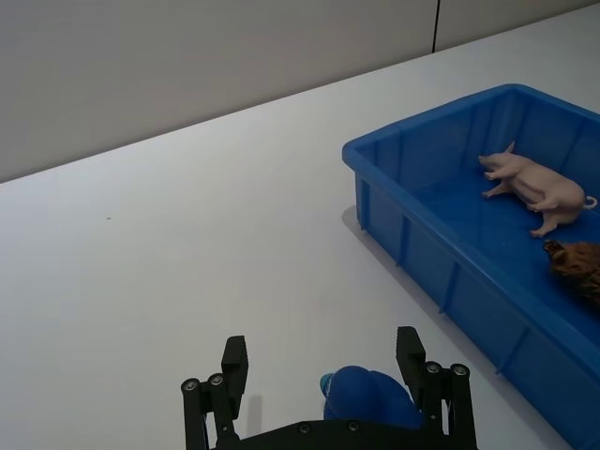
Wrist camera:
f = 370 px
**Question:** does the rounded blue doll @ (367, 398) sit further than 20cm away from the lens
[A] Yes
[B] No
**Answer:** [B] No

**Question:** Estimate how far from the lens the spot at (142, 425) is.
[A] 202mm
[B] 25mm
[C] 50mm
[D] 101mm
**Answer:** [A] 202mm

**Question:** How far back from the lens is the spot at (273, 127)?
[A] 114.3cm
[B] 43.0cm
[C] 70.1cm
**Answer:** [B] 43.0cm

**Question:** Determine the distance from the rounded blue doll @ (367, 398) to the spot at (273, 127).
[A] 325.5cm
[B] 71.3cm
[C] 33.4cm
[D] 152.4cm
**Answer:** [C] 33.4cm

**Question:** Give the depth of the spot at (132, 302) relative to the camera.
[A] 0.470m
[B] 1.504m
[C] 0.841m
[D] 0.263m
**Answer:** [D] 0.263m

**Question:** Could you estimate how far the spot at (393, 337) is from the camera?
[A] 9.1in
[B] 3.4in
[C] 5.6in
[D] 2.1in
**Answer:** [A] 9.1in

